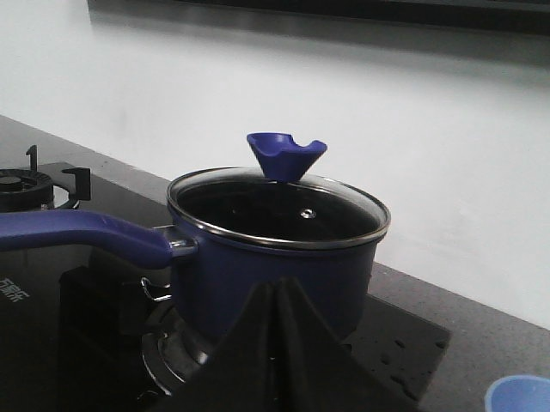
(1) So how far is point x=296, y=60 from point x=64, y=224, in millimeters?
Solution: About 428 millimeters.
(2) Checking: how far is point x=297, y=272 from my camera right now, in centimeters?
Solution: 26.3 centimeters or so.
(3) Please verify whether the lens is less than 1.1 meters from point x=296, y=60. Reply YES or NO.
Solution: YES
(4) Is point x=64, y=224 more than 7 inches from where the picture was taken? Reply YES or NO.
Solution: YES
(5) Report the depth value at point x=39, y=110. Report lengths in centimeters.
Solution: 99.0 centimeters, roughly.
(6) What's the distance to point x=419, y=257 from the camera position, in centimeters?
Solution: Close to 56.8 centimeters.
